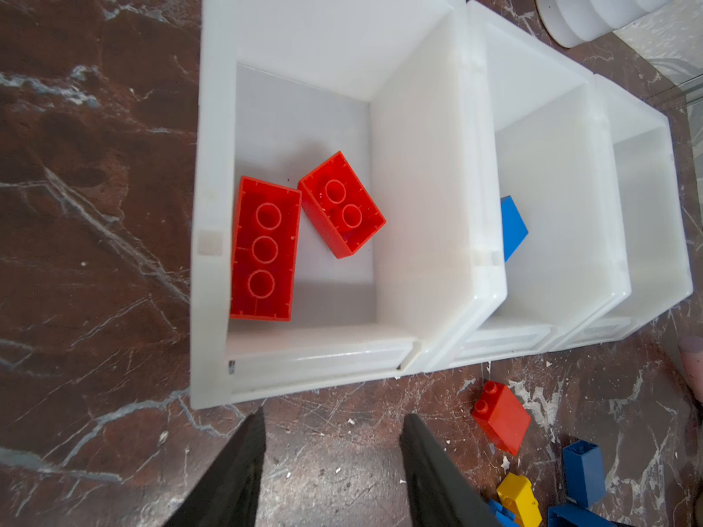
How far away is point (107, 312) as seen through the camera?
0.426 feet

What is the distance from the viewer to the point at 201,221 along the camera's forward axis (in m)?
0.083

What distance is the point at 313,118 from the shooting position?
0.190 metres

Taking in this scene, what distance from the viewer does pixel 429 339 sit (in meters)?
0.154

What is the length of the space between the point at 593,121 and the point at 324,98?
179mm

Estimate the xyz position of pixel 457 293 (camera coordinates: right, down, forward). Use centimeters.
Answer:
(4.8, 1.3, 14.0)

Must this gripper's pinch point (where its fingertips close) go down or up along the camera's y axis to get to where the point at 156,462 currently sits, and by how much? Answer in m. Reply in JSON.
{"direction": "down", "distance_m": 0.037}

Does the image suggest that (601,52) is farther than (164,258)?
Yes

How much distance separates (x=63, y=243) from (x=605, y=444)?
0.468 metres

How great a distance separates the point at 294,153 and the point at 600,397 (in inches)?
14.86

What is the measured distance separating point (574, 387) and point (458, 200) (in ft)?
0.893

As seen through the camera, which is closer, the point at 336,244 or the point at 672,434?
the point at 336,244

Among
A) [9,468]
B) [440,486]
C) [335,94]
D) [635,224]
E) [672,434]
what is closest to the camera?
[440,486]

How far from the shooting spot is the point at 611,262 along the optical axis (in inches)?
7.72

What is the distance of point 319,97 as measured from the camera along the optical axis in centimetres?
19.3

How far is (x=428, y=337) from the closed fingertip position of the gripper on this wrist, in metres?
0.078

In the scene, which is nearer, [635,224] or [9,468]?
[9,468]

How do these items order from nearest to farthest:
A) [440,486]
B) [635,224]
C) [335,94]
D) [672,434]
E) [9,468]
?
[440,486], [9,468], [335,94], [635,224], [672,434]

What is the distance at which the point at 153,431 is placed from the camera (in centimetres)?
13.4

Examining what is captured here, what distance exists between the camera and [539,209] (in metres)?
0.230

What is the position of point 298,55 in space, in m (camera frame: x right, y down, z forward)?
(-0.030, -0.111, 0.166)

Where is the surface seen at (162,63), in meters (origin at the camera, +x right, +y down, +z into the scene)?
(-0.102, -0.100, 0.152)

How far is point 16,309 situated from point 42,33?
0.390ft

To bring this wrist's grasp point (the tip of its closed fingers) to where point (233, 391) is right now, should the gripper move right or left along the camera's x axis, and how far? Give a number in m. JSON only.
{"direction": "left", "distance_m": 0.043}

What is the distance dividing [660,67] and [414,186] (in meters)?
0.705

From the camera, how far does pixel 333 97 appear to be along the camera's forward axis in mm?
198

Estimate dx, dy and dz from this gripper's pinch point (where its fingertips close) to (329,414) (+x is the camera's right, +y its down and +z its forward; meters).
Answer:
(-0.007, 0.034, 0.083)
